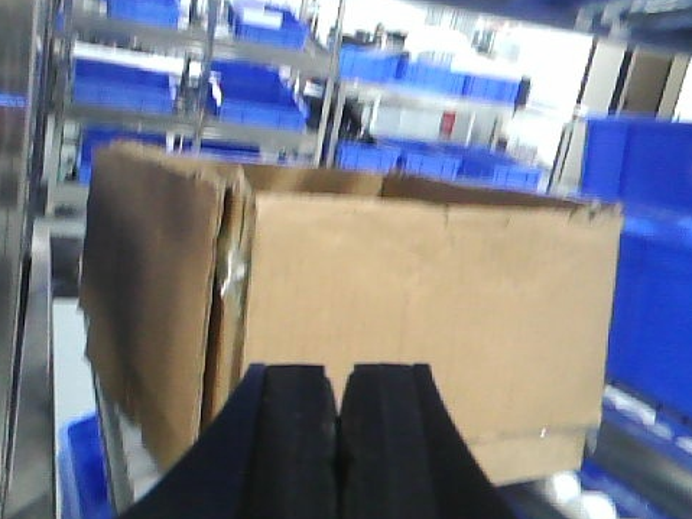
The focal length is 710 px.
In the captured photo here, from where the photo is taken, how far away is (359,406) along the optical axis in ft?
0.34

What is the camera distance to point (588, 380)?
0.56 m

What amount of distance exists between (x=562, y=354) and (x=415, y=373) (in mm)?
453

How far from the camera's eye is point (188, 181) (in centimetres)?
40.3

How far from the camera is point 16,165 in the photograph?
317mm

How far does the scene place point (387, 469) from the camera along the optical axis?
0.09m

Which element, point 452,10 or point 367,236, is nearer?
point 367,236

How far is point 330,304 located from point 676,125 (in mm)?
844

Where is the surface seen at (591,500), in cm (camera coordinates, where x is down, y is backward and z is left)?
(17.2, -53.4, -17.5)

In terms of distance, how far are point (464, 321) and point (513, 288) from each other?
4.5cm

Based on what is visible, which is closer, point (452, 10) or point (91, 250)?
point (91, 250)

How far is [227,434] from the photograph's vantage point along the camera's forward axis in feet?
0.31

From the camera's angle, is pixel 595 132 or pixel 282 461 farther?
pixel 595 132

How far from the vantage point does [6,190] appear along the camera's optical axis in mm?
318

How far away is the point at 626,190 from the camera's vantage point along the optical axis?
1.13 m

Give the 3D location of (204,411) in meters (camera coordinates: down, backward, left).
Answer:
(0.083, -0.397, 0.078)

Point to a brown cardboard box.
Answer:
(415, 312)

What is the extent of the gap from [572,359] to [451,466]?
1.573ft
